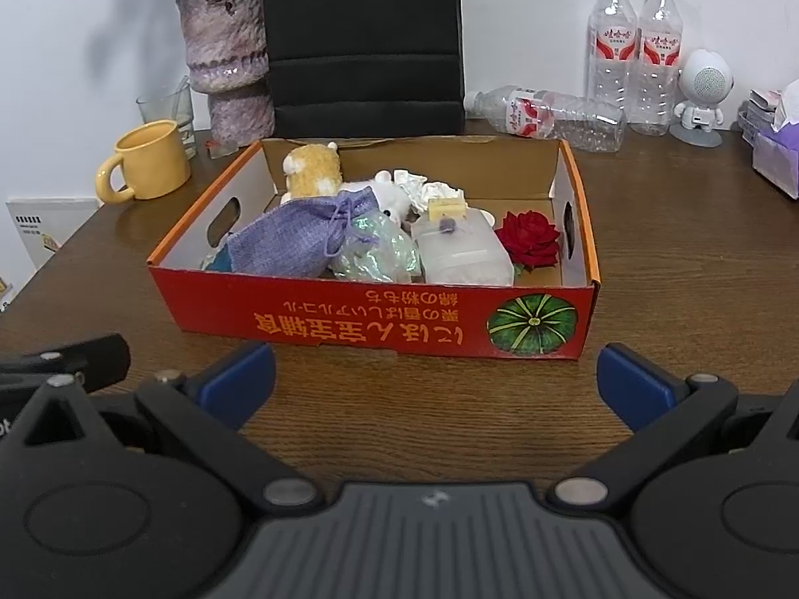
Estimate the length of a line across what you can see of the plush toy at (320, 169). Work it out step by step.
Actual span: about 5.6 cm
Endpoints: (284, 173), (340, 167)
Span in the image = sqrt((340 - 284)^2 + (173 - 167)^2) = 56 px
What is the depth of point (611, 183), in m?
0.55
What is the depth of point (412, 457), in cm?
27.7
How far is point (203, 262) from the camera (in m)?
0.40
